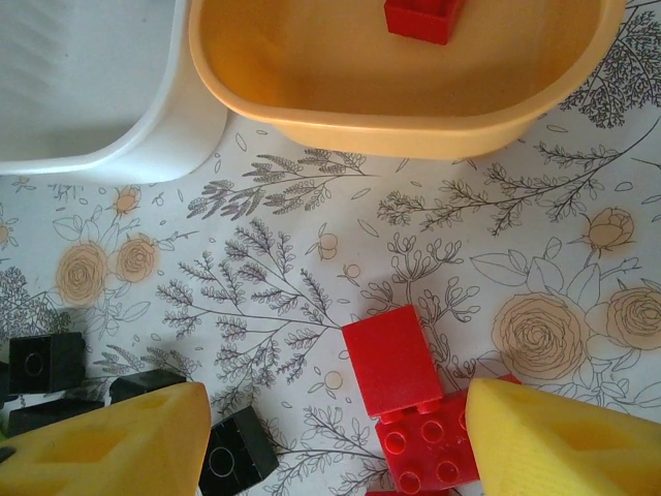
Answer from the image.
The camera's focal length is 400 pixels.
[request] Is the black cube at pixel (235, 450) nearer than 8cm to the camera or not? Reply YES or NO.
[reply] NO
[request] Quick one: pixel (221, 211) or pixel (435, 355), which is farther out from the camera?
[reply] Pixel (221, 211)
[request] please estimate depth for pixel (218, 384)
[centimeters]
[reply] 21.5cm
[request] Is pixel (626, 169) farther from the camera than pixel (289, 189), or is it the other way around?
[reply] Pixel (289, 189)
